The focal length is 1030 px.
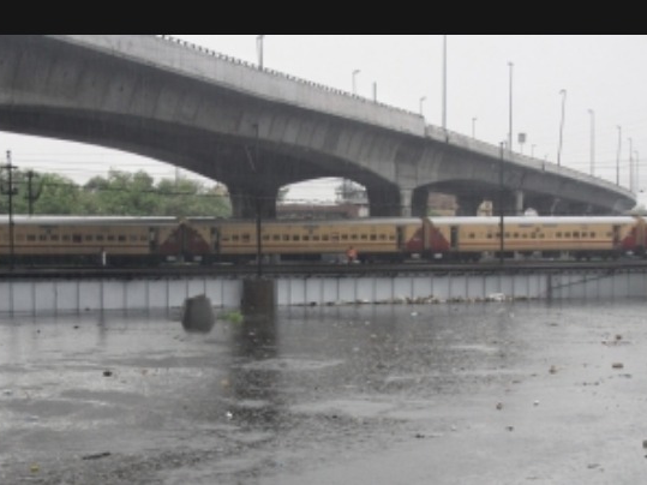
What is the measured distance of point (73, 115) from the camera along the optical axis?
4164cm

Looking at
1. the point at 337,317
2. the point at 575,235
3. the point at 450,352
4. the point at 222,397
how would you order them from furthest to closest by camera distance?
the point at 575,235, the point at 337,317, the point at 450,352, the point at 222,397

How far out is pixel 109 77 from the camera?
136 ft

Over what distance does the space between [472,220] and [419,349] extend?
36.3m

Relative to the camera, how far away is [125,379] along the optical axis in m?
24.8

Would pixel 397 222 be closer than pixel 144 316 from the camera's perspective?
No

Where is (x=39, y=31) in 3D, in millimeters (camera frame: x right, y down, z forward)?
(-3192, -2364, 11551)

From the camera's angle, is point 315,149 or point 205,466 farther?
point 315,149

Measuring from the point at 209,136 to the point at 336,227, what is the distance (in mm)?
14374

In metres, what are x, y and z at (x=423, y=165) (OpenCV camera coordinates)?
(6.66, -5.18, 69.14)

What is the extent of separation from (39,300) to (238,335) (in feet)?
48.3

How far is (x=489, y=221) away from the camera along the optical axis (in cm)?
6637

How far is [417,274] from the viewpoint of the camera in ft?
174

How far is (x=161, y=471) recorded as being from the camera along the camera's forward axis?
15.2 metres

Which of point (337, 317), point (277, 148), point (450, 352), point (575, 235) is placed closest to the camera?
point (450, 352)

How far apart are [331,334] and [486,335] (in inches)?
213

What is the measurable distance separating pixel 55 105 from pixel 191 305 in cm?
920

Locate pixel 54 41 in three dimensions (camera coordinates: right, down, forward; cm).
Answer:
(-960, -718, 3677)

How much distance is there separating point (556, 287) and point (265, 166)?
22.1m

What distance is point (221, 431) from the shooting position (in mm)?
18325

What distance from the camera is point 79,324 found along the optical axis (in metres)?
40.6

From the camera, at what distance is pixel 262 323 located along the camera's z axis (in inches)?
1629

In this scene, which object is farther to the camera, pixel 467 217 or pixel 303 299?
pixel 467 217
